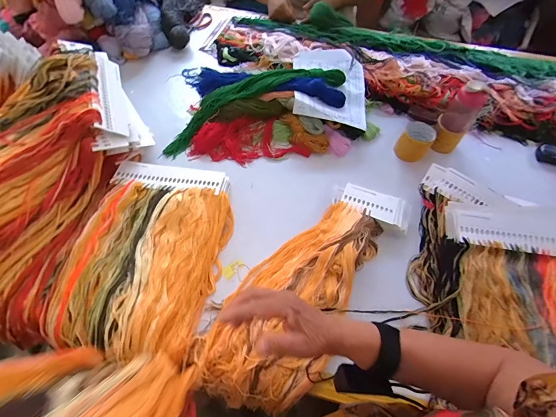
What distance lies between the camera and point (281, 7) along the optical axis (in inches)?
44.06

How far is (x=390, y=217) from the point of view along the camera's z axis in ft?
2.263

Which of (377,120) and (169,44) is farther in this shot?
(169,44)

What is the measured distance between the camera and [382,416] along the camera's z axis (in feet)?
1.197

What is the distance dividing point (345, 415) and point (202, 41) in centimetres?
121.0

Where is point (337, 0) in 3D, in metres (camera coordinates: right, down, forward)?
(0.243, -0.850, 1.207)

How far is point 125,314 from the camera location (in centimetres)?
57.0

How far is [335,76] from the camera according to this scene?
83.6 centimetres

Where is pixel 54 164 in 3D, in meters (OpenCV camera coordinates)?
(-0.487, -0.095, 0.645)

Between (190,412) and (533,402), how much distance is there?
1.434 ft

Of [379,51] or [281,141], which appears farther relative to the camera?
[379,51]

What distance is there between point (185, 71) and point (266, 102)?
36.6 centimetres

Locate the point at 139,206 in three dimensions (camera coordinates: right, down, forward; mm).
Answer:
(-326, -5, 699)

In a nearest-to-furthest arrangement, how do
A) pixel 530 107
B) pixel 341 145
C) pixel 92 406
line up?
pixel 92 406, pixel 341 145, pixel 530 107

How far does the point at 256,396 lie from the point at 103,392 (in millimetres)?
300

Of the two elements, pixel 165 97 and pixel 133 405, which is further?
pixel 165 97

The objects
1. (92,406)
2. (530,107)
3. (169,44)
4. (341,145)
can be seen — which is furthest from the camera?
(169,44)

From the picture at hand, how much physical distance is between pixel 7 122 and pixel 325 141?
76.2cm

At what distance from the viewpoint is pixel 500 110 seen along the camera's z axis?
0.921 m

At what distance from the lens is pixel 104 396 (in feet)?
1.073

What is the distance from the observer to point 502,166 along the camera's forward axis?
0.876m

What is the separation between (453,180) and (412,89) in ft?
1.272

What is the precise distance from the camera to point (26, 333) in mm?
608
